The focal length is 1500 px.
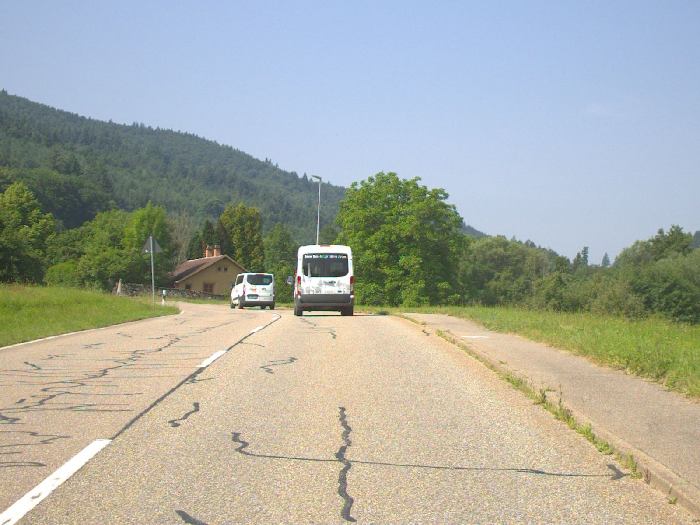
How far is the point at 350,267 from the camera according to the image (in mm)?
50886

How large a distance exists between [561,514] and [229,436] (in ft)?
13.2

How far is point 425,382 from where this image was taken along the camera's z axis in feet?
56.4

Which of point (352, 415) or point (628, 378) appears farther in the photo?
point (628, 378)

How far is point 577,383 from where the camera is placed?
16159mm

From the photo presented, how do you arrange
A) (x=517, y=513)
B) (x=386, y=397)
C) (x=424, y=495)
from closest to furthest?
(x=517, y=513)
(x=424, y=495)
(x=386, y=397)

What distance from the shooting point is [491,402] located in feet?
48.7

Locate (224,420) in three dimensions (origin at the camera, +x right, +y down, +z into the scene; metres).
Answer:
(-1.10, 1.38, 13.16)

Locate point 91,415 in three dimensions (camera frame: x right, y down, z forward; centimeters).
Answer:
(-233, 136, 1350)

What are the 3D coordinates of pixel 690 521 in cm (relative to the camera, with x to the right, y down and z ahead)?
(192, 145, 843)

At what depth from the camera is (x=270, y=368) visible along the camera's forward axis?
19.6m

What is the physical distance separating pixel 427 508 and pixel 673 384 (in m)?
7.86

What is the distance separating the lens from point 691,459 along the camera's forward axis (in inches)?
401

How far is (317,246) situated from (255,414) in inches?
1478

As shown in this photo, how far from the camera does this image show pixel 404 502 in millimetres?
8912

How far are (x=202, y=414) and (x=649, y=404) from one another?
4.15 meters

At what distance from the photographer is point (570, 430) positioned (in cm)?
1253

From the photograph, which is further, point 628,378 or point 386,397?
point 628,378

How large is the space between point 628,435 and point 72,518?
4.89 m

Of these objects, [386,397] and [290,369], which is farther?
[290,369]

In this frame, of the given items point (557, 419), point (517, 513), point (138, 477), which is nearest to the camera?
point (517, 513)

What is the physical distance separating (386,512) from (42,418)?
5.50 metres

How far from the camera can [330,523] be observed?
831 centimetres
